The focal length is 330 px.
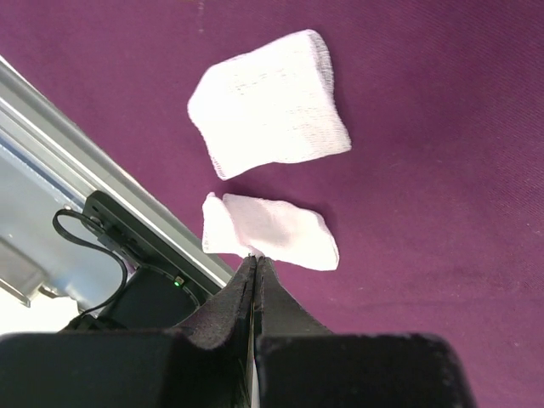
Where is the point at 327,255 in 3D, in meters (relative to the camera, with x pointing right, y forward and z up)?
(0.028, 0.187, -0.027)

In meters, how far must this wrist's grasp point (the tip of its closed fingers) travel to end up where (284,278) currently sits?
0.086

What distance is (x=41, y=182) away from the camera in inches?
11.85

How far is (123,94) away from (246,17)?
9.2cm

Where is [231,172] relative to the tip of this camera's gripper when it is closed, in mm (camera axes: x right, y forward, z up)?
(-14, 13, 41)

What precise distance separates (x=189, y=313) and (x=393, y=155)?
0.221 meters

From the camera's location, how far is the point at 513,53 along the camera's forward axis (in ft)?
0.301

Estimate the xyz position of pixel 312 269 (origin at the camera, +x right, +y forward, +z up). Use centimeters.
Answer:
(2.2, 20.7, -3.9)

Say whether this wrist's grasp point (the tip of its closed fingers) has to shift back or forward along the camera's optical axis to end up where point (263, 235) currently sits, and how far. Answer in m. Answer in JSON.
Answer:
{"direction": "forward", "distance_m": 0.039}

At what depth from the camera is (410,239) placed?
15.4cm

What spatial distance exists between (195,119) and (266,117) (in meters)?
0.034

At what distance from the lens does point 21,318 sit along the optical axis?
25.66 inches

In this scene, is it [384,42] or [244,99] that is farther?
[244,99]

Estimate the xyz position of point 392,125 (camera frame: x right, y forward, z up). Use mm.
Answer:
(42, 121, 30)

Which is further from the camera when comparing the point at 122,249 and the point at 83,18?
the point at 122,249

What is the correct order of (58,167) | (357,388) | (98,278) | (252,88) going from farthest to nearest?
(98,278)
(58,167)
(252,88)
(357,388)

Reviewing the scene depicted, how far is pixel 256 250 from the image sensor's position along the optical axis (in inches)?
7.51

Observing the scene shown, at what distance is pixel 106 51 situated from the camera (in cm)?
16.1

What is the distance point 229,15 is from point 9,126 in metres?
0.242

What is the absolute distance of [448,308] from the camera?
0.174m

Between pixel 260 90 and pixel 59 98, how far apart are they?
146mm

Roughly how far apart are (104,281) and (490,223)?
46.5cm

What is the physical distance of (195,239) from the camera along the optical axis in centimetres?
27.5

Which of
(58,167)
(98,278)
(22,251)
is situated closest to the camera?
(58,167)

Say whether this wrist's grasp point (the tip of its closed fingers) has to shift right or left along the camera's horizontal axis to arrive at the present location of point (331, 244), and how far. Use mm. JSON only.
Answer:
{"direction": "right", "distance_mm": 37}

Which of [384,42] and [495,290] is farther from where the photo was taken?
[495,290]

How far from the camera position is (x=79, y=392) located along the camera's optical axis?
0.097ft
